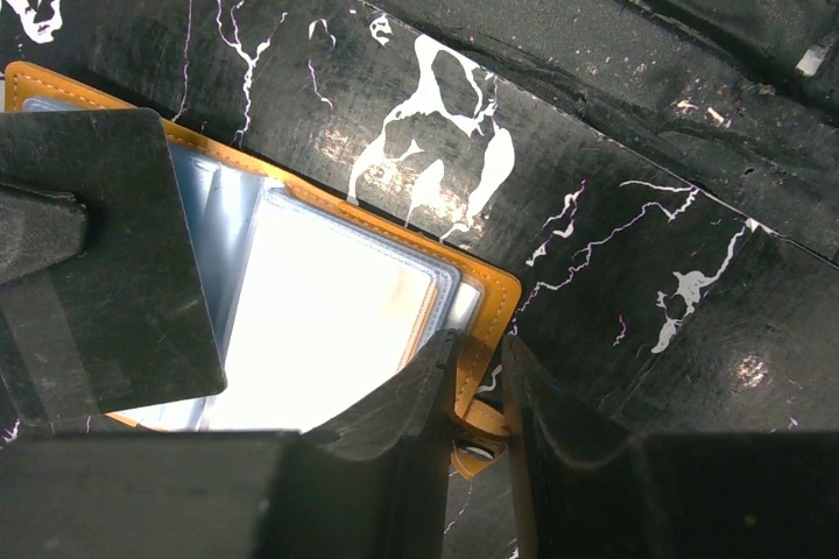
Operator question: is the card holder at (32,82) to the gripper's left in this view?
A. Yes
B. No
A.
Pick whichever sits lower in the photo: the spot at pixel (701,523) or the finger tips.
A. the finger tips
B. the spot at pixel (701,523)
B.
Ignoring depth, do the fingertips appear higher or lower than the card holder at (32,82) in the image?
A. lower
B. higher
A.
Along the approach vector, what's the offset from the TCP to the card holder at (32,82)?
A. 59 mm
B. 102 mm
A.
